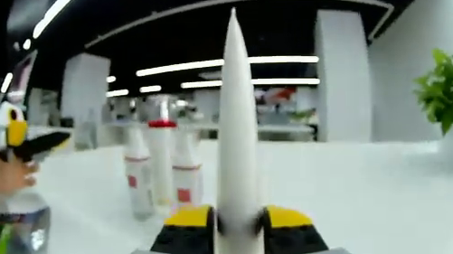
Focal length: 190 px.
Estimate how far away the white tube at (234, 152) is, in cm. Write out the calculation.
Physical size ~ 1.9 cm
Edges: (218, 152), (257, 152)
Size in pixels = 257 - 218 = 39 px
Distance from the camera = focal length * physical size / size in pixels = 190 * 1.9 / 39 = 9.3 cm
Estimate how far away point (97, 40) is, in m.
3.04
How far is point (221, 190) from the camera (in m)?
0.09
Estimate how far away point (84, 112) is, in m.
3.10
